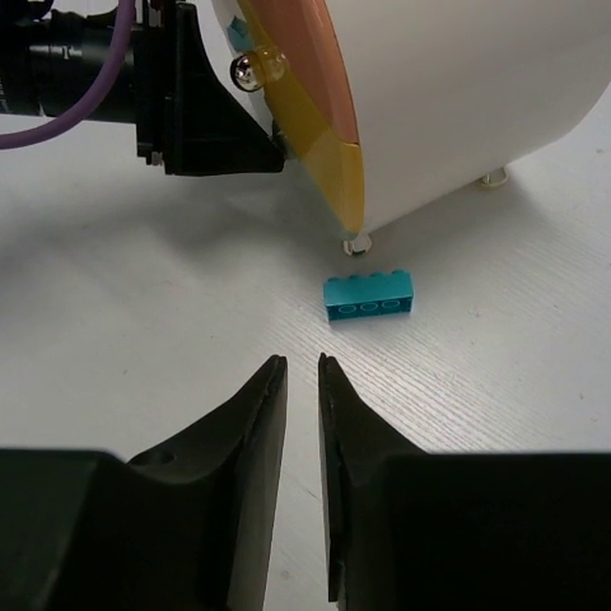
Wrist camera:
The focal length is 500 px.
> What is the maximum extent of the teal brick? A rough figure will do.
Roughly 6 cm.
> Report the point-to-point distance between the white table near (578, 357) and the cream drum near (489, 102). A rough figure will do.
About 20 cm apart.
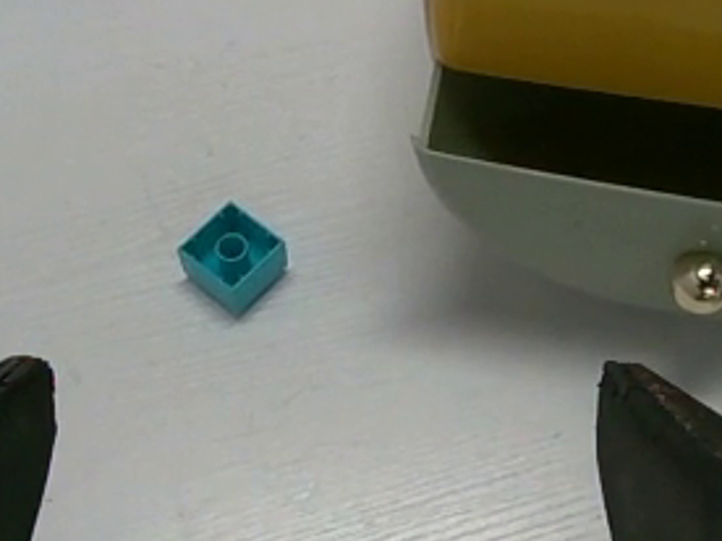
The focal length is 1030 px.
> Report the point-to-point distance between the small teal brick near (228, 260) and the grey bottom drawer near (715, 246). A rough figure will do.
About 19 cm apart.
